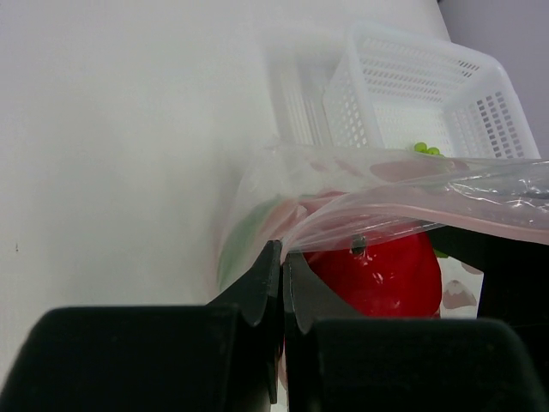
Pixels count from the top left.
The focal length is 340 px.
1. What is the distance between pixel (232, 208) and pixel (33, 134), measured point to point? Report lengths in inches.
Roughly 7.2 inches in a straight line.
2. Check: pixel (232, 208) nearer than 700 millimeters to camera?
Yes.
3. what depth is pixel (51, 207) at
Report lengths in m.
That's 0.269 meters.
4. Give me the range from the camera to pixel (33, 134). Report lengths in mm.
It's 277 millimeters away.
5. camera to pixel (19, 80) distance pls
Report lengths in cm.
Roughly 28.3 centimeters from the viewpoint.
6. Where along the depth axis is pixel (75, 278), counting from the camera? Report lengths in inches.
Approximately 10.4 inches.
